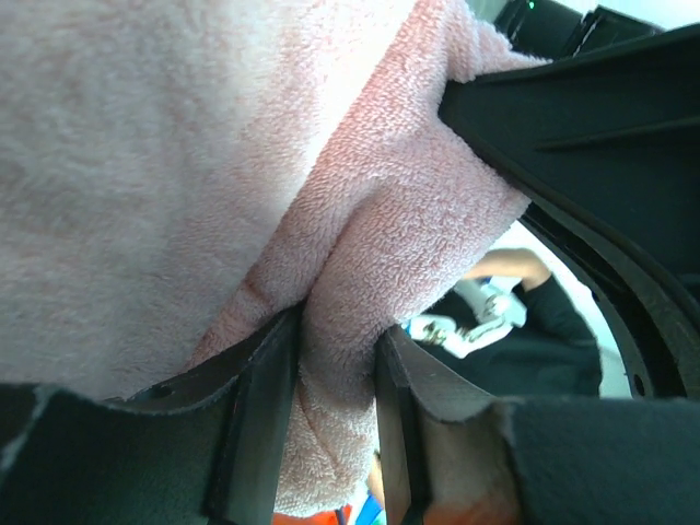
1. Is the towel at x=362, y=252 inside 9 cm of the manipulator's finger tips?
Yes
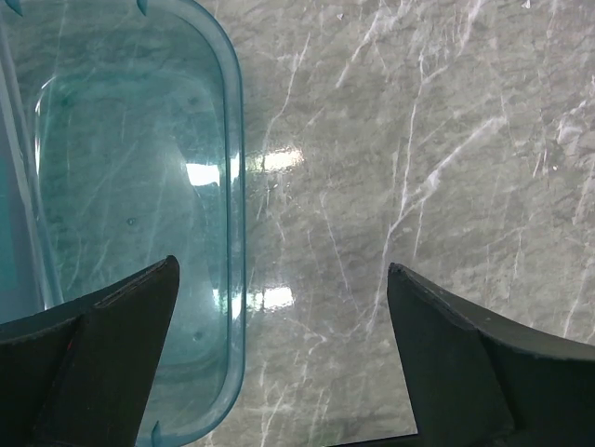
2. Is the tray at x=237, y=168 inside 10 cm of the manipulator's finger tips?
No
